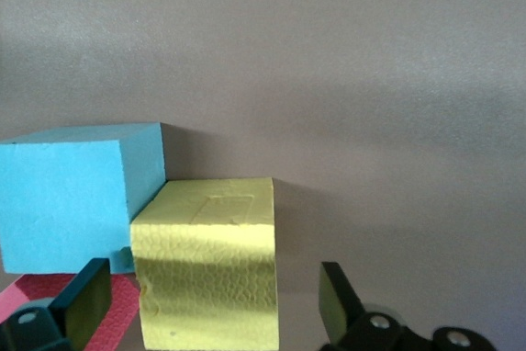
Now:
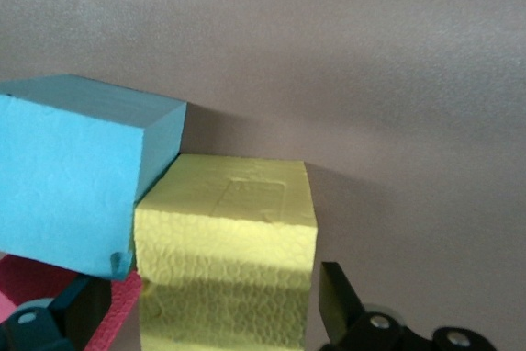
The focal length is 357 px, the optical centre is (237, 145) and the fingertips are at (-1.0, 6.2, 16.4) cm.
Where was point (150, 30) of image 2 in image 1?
[139, 79]
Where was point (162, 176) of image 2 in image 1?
[152, 199]
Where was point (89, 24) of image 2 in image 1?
[89, 75]
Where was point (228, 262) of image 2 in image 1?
[208, 261]
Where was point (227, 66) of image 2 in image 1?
[204, 105]
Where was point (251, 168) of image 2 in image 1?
[226, 187]
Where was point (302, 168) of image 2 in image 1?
[269, 183]
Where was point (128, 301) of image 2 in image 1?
[130, 314]
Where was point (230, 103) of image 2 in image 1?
[208, 134]
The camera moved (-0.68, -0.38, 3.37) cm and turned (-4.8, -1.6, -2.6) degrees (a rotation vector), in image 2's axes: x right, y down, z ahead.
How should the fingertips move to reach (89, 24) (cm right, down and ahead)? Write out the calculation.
In image 1: (89, 75)
Lens distortion: small
Without the rotation = (89, 75) rotated by (4.8, 1.6, 2.6) degrees = (102, 38)
Disparity in y = 38 - 24 = 14 px
Pixels from centre = 38 - 145 = -107 px
Depth = (focal length * move down - pixels from centre * move ahead) / disparity = (357 * (-0.38) - (-107) * 3.37) / 14 = (-135.66 - (-360.59)) / 14 = 224.93 / 14 = 16.1 cm
Right of the camera = (x - centre x) * depth / focal length = (89 - 237) * 16.1 / 357 = -6.7 cm
Down from the camera = (y - centre y) * depth / focal length = (24 - 145) * 16.1 / 357 = -5.5 cm
From the fingertips = (right, down, depth) - fingertips = (-6.7, -5.5, 16.1) - (-1.0, 6.2, 16.4) = (-5.7, -11.7, -0.3) cm
Between the fingers? no
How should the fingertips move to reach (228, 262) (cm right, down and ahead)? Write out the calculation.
In image 1: (208, 261)
Lens distortion: small
Without the rotation = (208, 261) rotated by (4.8, 1.6, 2.6) degrees = (214, 227)
Disparity in y = 227 - 262 = -35 px
Pixels from centre = 227 - 145 = 82 px
Depth = (focal length * move down - pixels from centre * move ahead) / disparity = (357 * (-0.38) - 82 * 3.37) / (-35) = (-135.66 - 276.34) / (-35) = -412 / (-35) = 11.8 cm
Right of the camera = (x - centre x) * depth / focal length = (228 - 237) * 11.8 / 357 = -0.3 cm
Down from the camera = (y - centre y) * depth / focal length = (262 - 145) * 11.8 / 357 = 3.9 cm
From the fingertips = (right, down, depth) - fingertips = (-0.3, 3.9, 11.8) - (-1.0, 6.2, 16.4) = (0.7, -2.3, -4.6) cm
Between the fingers? no
